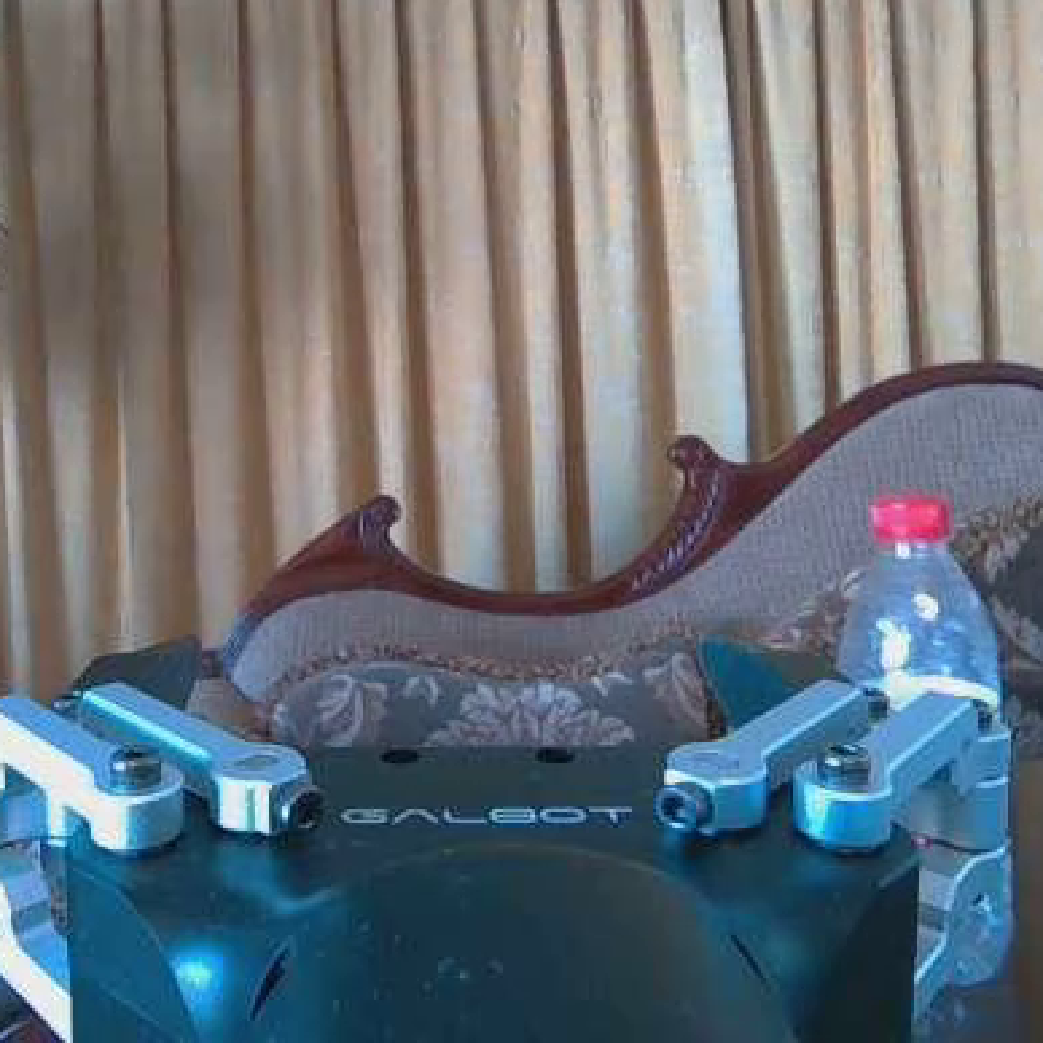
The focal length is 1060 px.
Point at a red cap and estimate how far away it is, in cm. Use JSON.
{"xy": [918, 517], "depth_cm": 46.4}
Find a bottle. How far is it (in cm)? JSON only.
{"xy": [918, 627], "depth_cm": 45.8}
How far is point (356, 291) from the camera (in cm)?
240.9
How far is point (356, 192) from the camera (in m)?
2.41
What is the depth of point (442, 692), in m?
1.61
